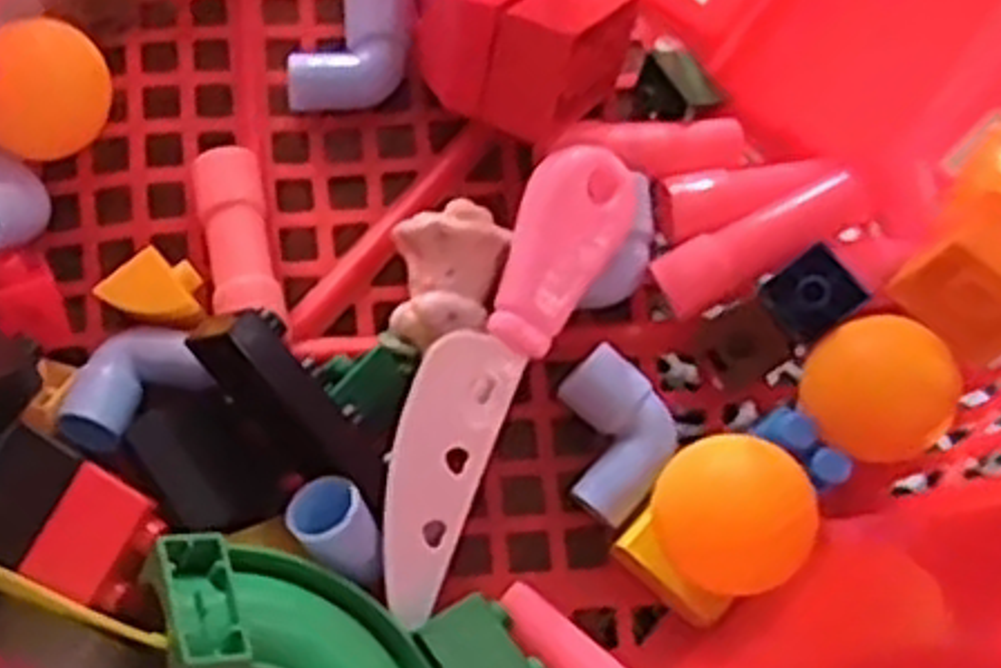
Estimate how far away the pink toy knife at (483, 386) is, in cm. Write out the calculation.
Edges: (614, 154), (385, 602)
Real size across the line of sight ≈ 12.7 cm
Size in the image = √((614 - 385)² + (602 - 154)²) = 503 px
Focal length ≈ 1300 px
Depth = focal length · real size / size in the image = 1300 · 12.7 / 503 = 32.8 cm
